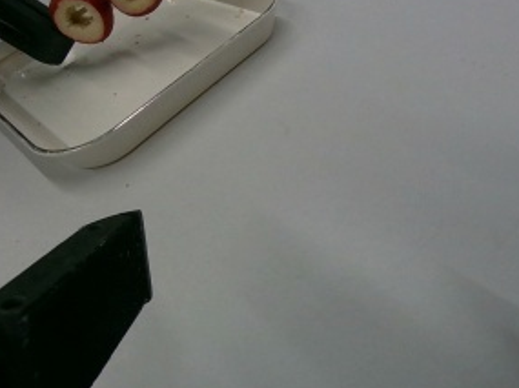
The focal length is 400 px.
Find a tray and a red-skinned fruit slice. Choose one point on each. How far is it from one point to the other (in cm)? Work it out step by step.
Tray: pixel (77, 110), depth ≈ 21.1 cm
Red-skinned fruit slice: pixel (81, 6), depth ≈ 20.6 cm
Difference across the image ≈ 5.4 cm
Depth difference = 21.1 - 20.6 = 0.5 cm
Distance = sqrt(difference across the image^2 + depth difference^2) = sqrt(5.4^2 + 0.5^2) = 5.4 cm
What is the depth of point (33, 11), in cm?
20.8
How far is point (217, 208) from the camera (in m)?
0.155
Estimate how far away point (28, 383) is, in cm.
5.6
